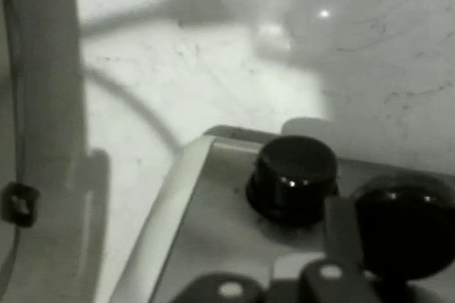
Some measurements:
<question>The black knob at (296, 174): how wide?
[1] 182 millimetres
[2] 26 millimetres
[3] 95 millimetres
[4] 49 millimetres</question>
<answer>2</answer>
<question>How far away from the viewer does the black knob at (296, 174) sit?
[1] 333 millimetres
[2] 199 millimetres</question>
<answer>2</answer>
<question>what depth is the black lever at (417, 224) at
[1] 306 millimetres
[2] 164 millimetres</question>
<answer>2</answer>
